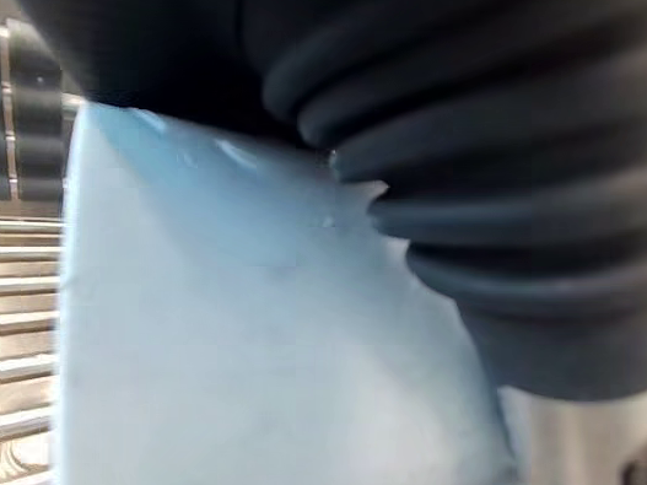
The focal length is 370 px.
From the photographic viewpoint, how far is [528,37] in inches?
1.95

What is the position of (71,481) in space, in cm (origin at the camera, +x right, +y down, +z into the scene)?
(-4.1, 3.9, 5.7)

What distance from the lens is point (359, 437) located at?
0.073m

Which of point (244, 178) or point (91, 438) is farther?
point (244, 178)

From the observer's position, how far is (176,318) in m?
0.073

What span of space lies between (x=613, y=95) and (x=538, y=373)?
47mm

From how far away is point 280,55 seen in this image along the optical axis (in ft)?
0.208

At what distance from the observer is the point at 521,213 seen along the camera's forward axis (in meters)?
0.057

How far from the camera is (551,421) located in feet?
0.239

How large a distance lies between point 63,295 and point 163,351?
2.4 cm

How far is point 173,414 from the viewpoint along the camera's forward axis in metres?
0.065

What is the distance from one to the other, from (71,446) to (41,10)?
75 mm

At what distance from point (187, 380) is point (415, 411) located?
0.154 ft

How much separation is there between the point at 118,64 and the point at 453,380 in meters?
0.095

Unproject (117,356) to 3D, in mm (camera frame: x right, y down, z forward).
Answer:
(-40, 22, 69)

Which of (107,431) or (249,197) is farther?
(249,197)

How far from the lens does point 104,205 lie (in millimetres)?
79

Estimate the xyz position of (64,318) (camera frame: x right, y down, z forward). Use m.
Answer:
(-0.052, 0.015, 0.071)

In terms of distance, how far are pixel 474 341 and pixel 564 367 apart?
0.051 feet

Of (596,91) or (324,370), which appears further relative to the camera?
(324,370)

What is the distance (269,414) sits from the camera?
0.069 meters
